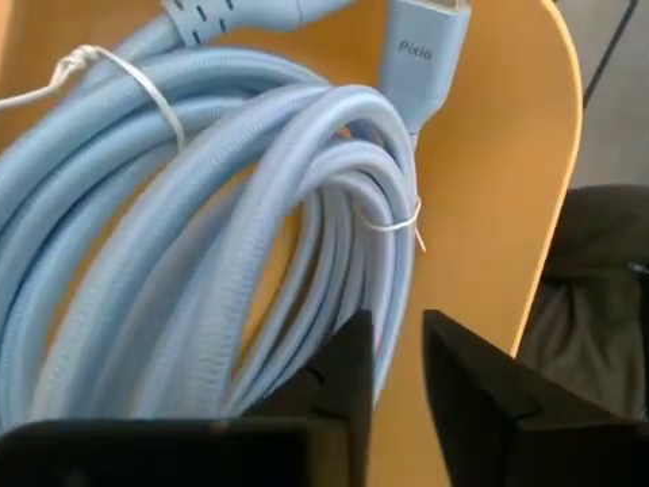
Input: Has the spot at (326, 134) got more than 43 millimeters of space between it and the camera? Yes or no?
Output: yes
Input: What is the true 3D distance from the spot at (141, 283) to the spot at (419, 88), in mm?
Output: 76 millimeters
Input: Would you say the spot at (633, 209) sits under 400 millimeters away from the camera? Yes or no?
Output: no
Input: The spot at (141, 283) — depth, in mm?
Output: 75 millimeters
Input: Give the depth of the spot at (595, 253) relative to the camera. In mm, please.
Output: 509 millimeters
